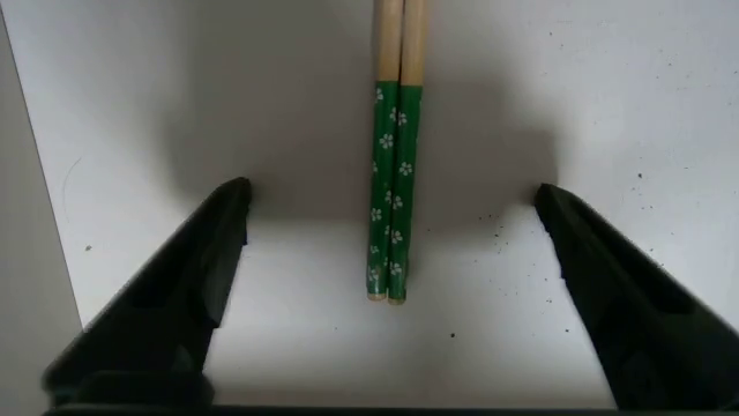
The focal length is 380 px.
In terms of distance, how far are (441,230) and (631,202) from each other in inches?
2.56

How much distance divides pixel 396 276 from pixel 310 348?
51 mm

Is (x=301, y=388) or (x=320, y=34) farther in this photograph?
(x=301, y=388)

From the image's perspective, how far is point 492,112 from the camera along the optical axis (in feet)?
0.385

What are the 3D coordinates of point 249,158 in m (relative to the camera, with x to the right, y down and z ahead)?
(-0.039, -0.016, 0.123)

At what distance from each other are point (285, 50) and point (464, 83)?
0.178 feet

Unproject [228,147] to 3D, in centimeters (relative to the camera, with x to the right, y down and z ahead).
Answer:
(-4.5, -2.0, 12.2)

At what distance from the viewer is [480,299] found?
5.66 inches

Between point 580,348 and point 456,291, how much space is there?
5.9 centimetres

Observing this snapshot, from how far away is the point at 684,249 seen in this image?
0.135 metres

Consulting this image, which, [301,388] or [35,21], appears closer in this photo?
[35,21]

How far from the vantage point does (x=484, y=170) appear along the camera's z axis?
125mm

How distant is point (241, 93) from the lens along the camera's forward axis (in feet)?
0.379

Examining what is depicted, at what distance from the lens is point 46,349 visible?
5.13 inches

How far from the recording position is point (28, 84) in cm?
11.3

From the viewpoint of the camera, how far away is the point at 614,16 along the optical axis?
106mm

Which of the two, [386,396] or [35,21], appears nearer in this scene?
[35,21]

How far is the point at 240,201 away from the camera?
0.115m

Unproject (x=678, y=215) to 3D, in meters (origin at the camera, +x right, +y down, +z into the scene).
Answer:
(0.107, 0.003, 0.130)

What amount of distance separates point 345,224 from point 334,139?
0.030m

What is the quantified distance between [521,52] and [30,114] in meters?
0.151
